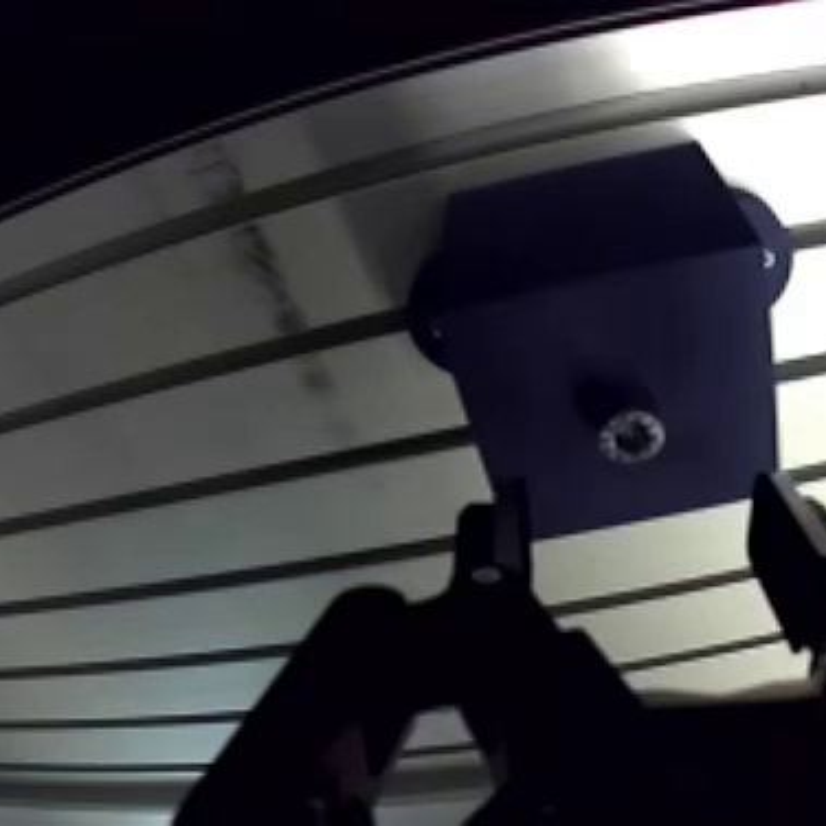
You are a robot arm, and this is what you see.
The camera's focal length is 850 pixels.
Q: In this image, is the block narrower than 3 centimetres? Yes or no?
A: No.
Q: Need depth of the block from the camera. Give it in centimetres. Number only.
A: 18.5
